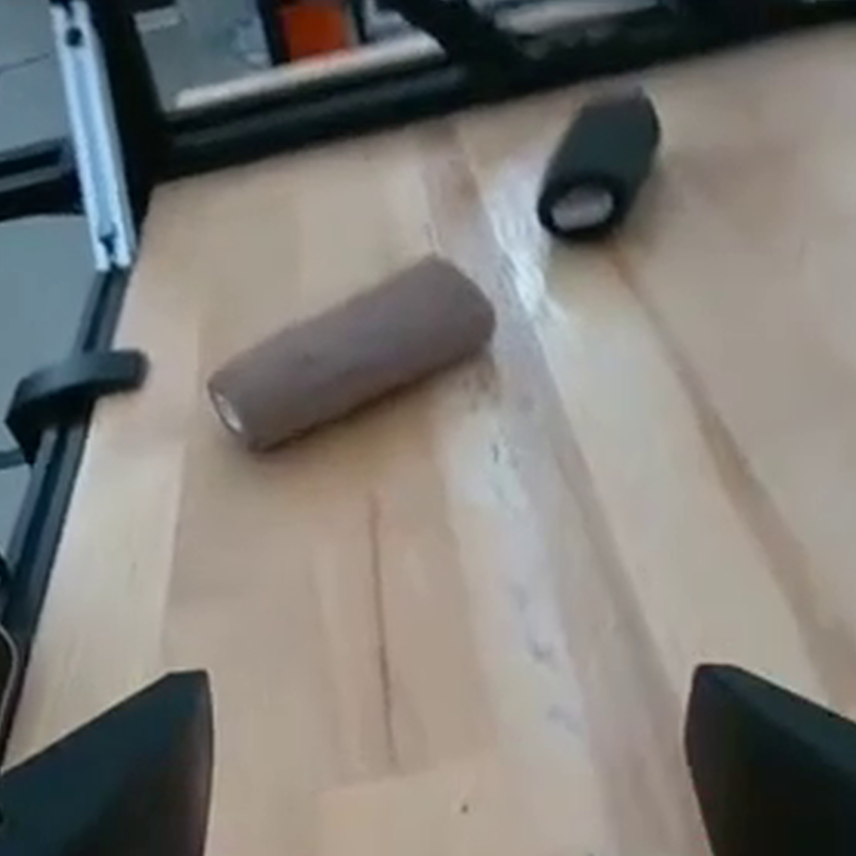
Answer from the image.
1. in this photo, which way does the black roll at (604,156) have to slide to end up at the brown roll at (397,332): right or left?
Options: right | left
left
2. Is the brown roll at (397,332) wider than 0.02 m across?
Options: Yes | No
Yes
3. To head to the black roll at (604,156), should the brown roll at (397,332) move down or up in the image?
Options: up | down
up
